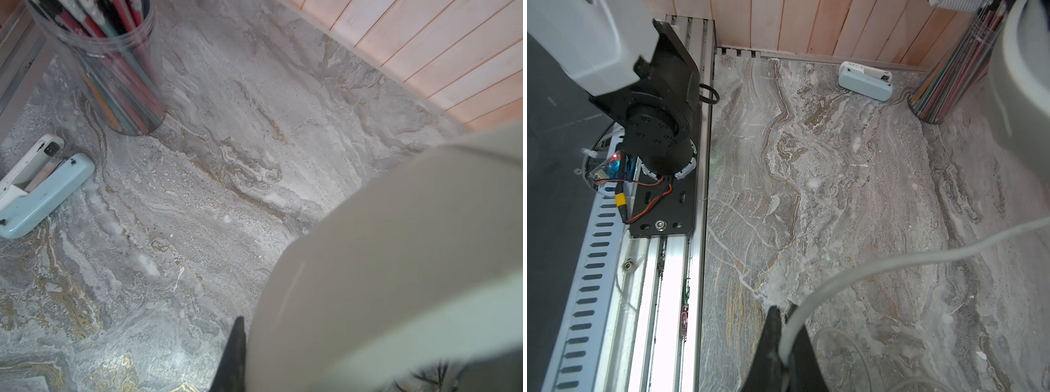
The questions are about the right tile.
For this image, determine the depth of the counter at pixel (822, 170). Answer in cm. No need to be exact. Leave out the unit.
Answer:
34
The spot at pixel (584, 360) is how far from the camera in cm? No need to be exact. Leave out the unit.
Answer:
20
Between the spot at pixel (834, 344) and the spot at pixel (903, 133), which is nearer the lens?
Answer:
spot at pixel (834, 344)
Is the spot at pixel (740, 317) more remote from the camera than the spot at pixel (620, 15)?
Answer:
yes
Can you tell how far the spot at pixel (530, 197) is from the camera in cm? No need to be exact. Leave out the unit.
Answer:
25
